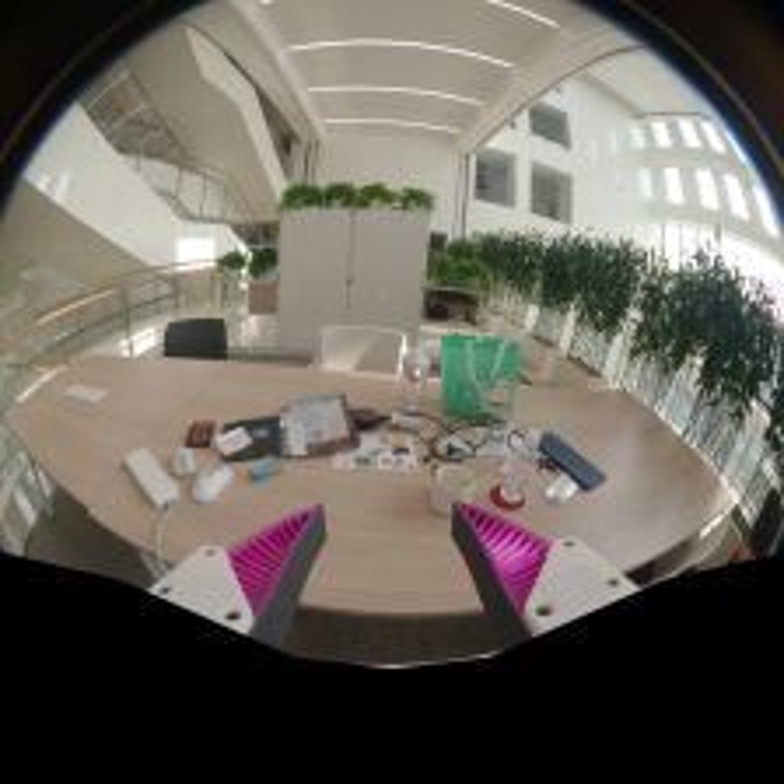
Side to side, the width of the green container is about 0.236 meters.
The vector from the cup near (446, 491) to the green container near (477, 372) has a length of 0.462 meters.
